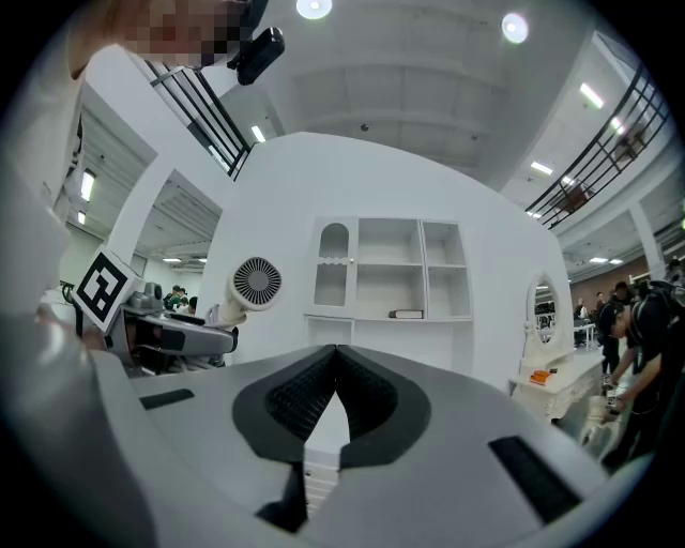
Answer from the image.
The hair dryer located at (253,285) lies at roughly 18 centimeters from the camera.
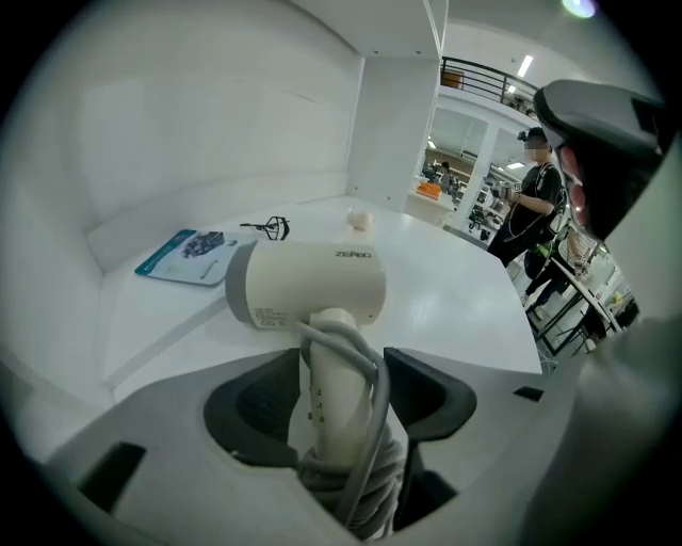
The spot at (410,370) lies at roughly 7 centimeters from the camera.
